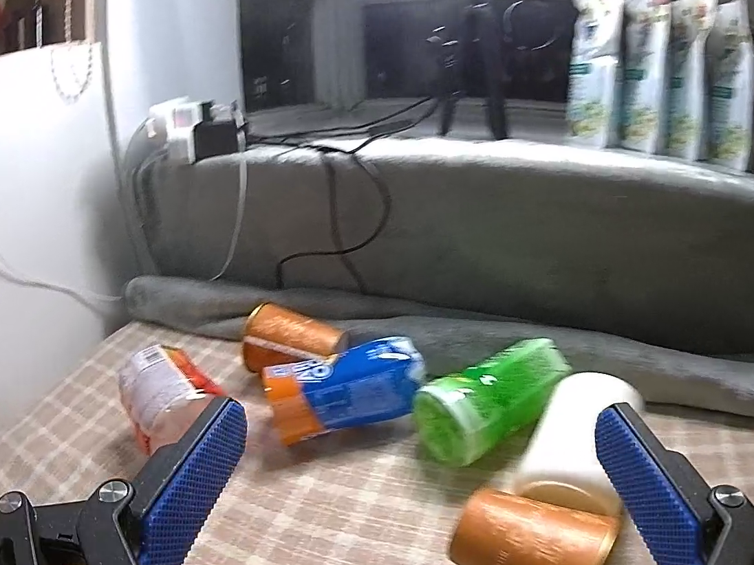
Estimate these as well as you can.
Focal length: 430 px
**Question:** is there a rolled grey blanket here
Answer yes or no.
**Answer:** yes

